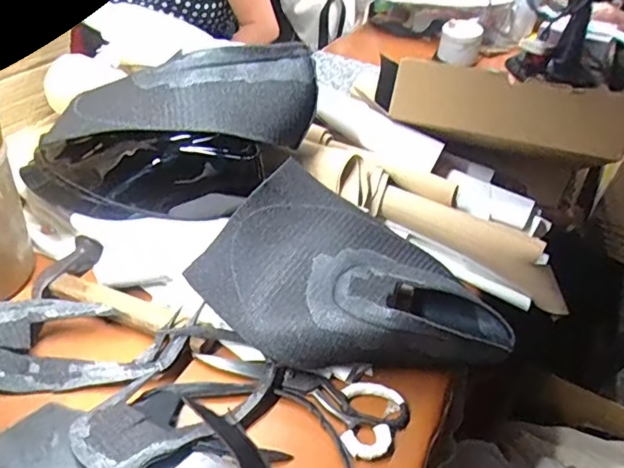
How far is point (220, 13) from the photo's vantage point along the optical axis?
1.008m

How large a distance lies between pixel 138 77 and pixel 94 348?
0.868ft

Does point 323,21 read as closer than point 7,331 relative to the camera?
No

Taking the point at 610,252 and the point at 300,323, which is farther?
the point at 610,252

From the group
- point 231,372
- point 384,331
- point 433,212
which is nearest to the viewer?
point 384,331

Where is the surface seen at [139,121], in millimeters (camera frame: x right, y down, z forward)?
(-160, -104, 490)

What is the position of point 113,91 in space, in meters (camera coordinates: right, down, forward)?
(-0.200, -0.143, 0.533)

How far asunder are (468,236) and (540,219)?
4.07 inches

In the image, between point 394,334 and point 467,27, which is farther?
point 467,27

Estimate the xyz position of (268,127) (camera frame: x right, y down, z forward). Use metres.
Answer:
(-0.042, -0.102, 0.506)

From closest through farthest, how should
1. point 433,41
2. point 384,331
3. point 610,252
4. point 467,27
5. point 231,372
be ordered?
point 384,331 → point 231,372 → point 610,252 → point 467,27 → point 433,41

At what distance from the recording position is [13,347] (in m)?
0.451

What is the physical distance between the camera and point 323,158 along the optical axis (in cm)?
56.8

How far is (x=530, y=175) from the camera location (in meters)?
0.763

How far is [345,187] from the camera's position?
0.566 m

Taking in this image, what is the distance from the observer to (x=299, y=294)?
1.506 feet

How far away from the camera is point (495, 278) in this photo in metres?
0.582

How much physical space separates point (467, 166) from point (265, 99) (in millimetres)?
298

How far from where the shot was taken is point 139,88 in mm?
507

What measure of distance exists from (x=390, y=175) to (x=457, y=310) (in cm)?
18.0

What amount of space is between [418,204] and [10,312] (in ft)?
1.361

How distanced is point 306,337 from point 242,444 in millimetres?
160

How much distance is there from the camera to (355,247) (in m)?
0.498
